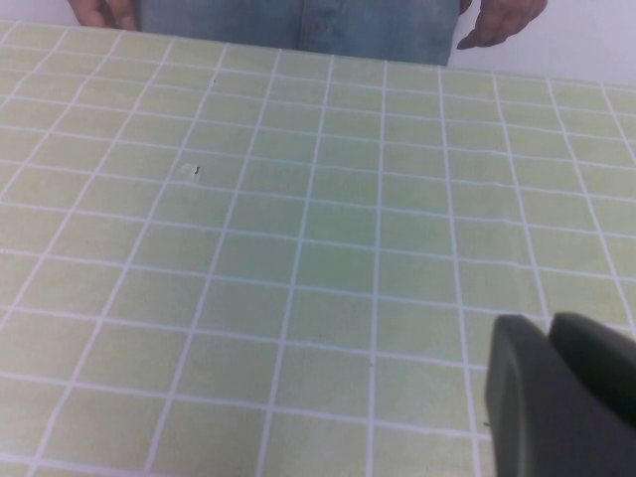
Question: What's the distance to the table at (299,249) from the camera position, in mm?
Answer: 387 mm or so.

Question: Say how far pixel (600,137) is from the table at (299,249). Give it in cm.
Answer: About 30.7 cm.

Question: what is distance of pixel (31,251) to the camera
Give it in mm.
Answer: 357 mm or so.

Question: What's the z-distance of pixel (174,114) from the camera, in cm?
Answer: The depth is 49.1 cm.

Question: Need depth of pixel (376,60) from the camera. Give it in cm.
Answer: That's 59.7 cm.

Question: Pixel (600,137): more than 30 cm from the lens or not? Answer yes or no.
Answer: yes

